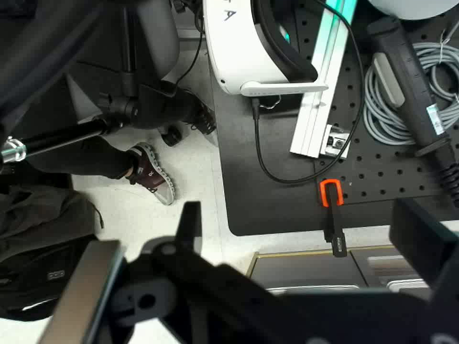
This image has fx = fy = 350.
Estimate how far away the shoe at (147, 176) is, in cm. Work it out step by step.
Real size: about 23.1 cm
Endpoints: (131, 148), (163, 203)
Size in the image = sqrt((163 - 131)^2 + (203 - 148)^2) = 64 px
Distance from the camera = focal length * real size / size in the image = 350 * 23.1 / 64 = 126.3 cm
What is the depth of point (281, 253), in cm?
128.4
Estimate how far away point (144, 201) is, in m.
1.39
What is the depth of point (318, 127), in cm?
53.2
